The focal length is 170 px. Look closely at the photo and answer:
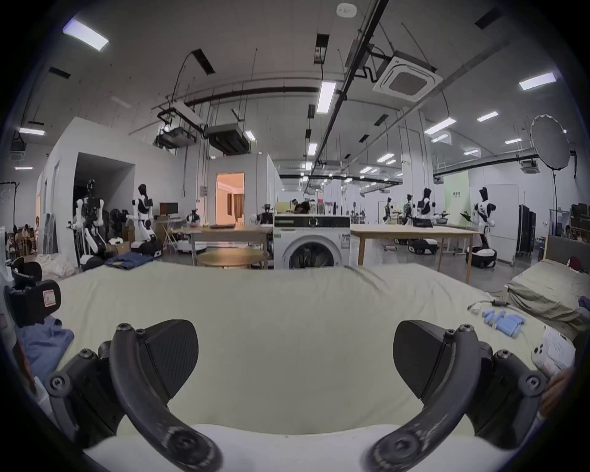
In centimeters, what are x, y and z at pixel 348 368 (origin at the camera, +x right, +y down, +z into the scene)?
(10.2, 24.9, 25.8)

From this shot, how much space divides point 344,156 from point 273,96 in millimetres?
4894

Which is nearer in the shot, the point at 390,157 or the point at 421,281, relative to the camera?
the point at 421,281

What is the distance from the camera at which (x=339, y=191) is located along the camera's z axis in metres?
7.584

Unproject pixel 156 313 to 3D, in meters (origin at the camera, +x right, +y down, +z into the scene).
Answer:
(-0.411, 0.231, 0.379)

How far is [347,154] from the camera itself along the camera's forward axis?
8.318m

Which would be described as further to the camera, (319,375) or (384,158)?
(384,158)

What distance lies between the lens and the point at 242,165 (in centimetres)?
587.4

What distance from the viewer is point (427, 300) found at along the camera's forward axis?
0.459 m

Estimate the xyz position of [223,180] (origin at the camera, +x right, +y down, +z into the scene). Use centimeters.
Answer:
(-281.1, -221.5, 633.9)

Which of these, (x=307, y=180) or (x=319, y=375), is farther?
(x=307, y=180)

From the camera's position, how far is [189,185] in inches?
205.00

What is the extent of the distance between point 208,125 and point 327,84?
14.913ft

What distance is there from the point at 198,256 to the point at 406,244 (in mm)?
5059

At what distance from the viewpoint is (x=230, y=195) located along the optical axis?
648.2cm

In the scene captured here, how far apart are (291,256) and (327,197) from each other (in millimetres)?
6750

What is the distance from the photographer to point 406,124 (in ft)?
16.186

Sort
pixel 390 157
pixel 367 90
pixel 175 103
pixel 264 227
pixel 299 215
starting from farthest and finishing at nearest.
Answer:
pixel 390 157, pixel 367 90, pixel 175 103, pixel 264 227, pixel 299 215

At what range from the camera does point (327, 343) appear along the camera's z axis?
0.339 meters

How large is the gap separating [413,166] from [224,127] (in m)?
6.549

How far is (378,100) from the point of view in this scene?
4.652 meters

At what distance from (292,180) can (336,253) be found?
729.8 centimetres

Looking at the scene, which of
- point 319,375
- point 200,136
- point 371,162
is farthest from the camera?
point 371,162
